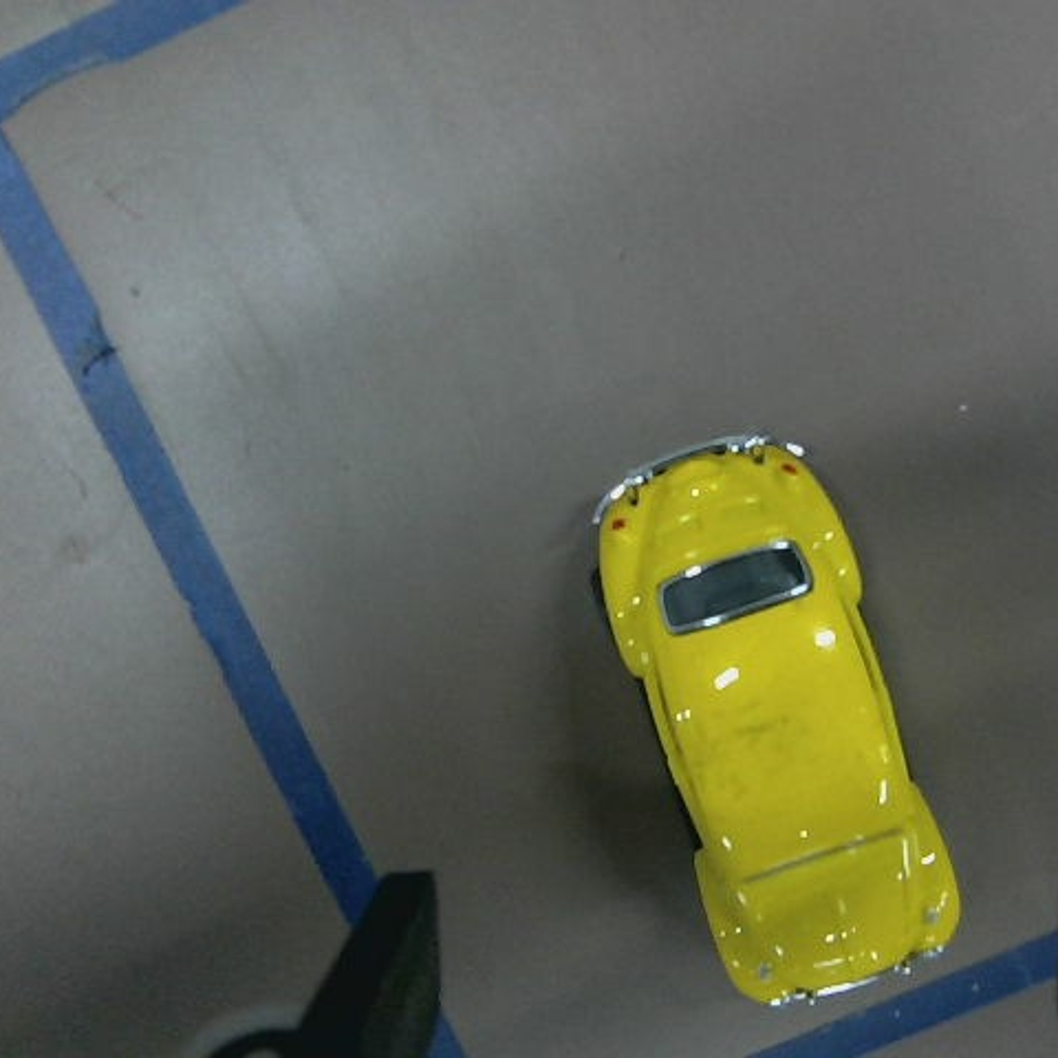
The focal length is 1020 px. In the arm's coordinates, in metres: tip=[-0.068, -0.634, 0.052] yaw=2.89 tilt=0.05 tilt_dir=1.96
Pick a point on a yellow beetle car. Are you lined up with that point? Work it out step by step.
Yellow beetle car: at (726, 583)
Going straight down, the gripper lands at: (728, 845)
Gap right in the image ≈ 0.000 m
Gap up in the image ≈ 0.047 m
Image right, in the arm's axes = (cos(yaw), sin(yaw)) = (cos(2.89), sin(2.89)) = (-0.969, 0.249)
Image up, in the arm's axes = (-sin(yaw), cos(yaw)) = (-0.249, -0.969)
Move = gap right × image right + gap up × image up = 0.000 × (-0.969, 0.249) + 0.047 × (-0.249, -0.969) = (-0.012, -0.046) m
Goal = tip + move = (-0.068, -0.634) + (-0.012, -0.046) = (-0.080, -0.680) m
Length of the move = √((-0.012)² + (-0.046)²) = 0.048 m
Lined up (within 0.02 m)? 0.048 ≥ 0.02, so no
